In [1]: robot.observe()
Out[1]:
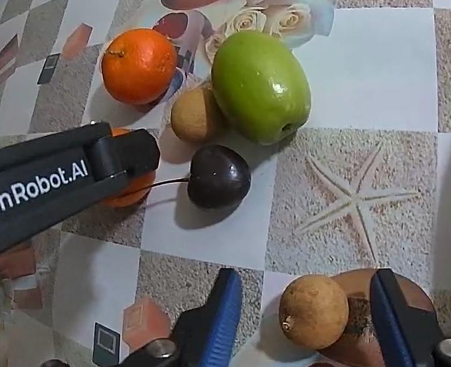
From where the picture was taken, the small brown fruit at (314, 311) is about 11.3 centimeters away.
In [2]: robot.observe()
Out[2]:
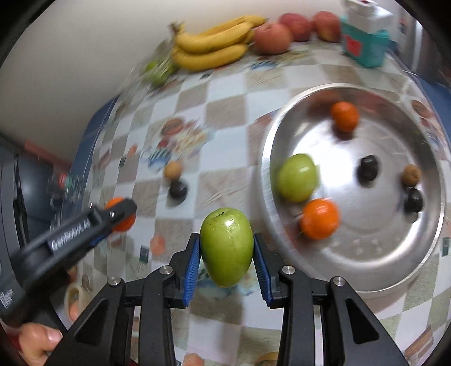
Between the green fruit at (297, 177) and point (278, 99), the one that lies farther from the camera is point (278, 99).
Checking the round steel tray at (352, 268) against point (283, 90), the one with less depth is the round steel tray at (352, 268).
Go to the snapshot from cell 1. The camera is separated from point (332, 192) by 14.1 centimeters.
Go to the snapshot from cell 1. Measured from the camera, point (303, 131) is 15.1 centimeters away.
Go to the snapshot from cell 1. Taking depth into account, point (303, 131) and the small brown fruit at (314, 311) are 7.4 centimeters apart.
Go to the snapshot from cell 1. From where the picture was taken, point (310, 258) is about 13.9 centimeters away.
